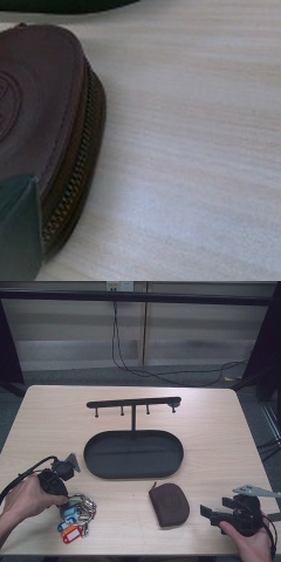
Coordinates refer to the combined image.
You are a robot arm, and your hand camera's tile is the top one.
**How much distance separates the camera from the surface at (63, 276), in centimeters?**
around 14.8 cm

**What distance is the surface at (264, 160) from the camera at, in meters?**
around 0.148 m

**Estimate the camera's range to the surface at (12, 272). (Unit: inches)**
around 3.1 in

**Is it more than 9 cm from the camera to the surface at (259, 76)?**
yep

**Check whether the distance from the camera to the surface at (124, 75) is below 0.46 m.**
yep

